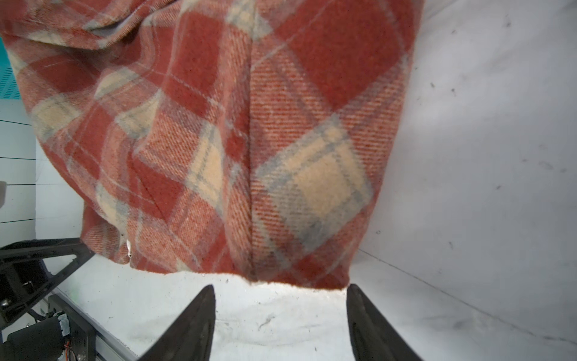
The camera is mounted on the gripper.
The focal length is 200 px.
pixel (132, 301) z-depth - 10.1 inches
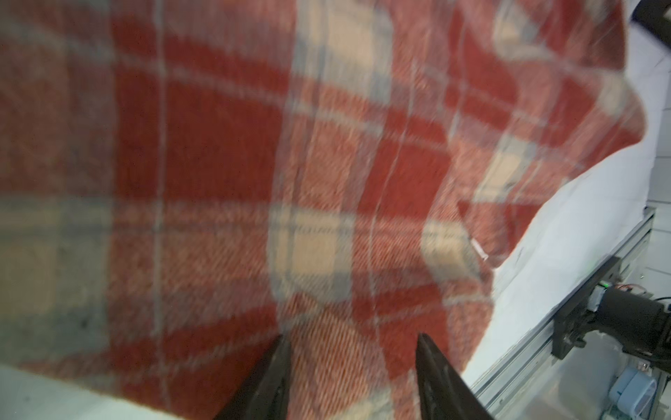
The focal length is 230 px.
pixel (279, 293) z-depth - 3.9 inches
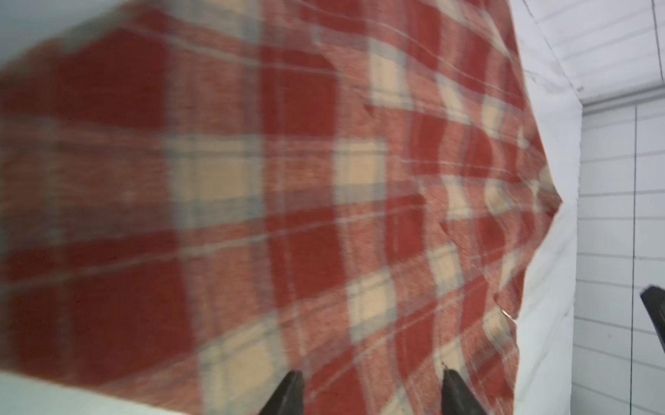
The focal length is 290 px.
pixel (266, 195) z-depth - 6.6 inches
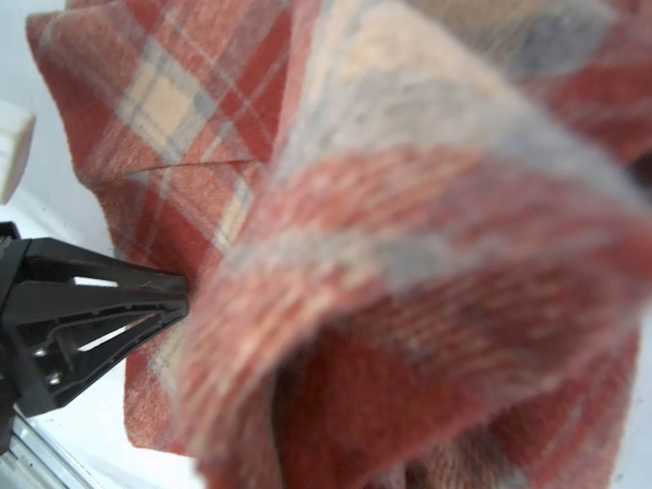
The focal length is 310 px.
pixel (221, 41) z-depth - 5.3 inches
